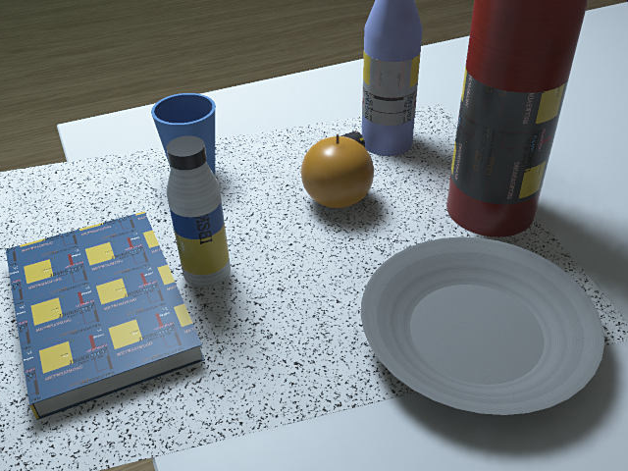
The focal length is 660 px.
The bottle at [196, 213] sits 541 mm from the camera.
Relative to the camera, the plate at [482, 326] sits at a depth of 546 mm.
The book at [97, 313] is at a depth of 546 mm.
